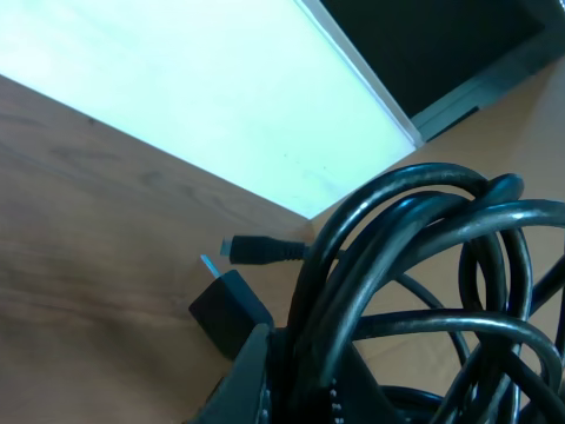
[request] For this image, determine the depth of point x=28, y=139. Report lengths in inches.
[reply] 20 inches.
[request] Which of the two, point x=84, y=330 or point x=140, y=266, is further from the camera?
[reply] Point x=140, y=266.
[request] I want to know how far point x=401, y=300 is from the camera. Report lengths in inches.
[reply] 35 inches.
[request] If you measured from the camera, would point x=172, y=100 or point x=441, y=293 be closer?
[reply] Point x=172, y=100.
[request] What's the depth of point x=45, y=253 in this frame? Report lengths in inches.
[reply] 17 inches.
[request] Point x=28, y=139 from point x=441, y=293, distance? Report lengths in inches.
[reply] 32 inches.
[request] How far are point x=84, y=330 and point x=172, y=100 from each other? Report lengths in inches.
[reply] 15 inches.
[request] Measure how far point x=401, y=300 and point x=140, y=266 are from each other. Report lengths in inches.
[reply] 24 inches.
